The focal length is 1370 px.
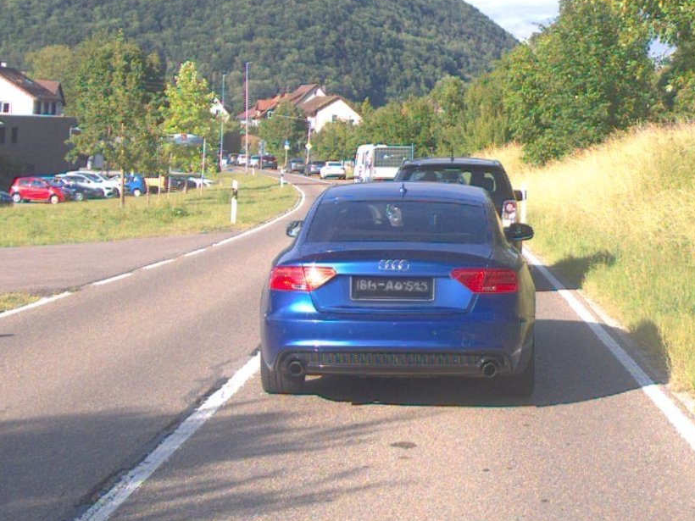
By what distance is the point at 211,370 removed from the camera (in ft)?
34.2

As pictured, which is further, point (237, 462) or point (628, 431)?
point (628, 431)

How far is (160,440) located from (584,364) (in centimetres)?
405

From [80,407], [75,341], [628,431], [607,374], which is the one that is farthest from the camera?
[75,341]

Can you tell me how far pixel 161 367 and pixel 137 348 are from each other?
0.97 m

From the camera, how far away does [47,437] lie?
781cm

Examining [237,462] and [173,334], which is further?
[173,334]

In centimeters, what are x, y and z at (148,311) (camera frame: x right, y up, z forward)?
(-202, -49, 1447)

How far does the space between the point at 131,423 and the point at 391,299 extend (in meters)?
1.67

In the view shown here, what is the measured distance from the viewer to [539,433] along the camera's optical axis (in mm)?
7928

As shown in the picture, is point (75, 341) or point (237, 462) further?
point (75, 341)

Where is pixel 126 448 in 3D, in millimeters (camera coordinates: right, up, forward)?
(-1160, -945, 7550)

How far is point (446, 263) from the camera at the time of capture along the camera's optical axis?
833 cm

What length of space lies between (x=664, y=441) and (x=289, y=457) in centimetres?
210

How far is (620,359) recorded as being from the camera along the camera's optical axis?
10920mm

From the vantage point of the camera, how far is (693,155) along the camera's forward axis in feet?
115

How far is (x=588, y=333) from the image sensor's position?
12.8 metres

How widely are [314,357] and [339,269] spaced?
537mm

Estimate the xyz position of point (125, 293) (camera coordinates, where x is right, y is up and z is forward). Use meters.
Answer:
(-2.55, -0.36, 16.39)

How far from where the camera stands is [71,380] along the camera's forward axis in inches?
387

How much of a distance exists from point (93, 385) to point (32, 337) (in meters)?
2.91

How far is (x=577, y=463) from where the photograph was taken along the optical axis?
7.14 metres

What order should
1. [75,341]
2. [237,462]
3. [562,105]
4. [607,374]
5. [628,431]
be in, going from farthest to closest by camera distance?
[562,105]
[75,341]
[607,374]
[628,431]
[237,462]
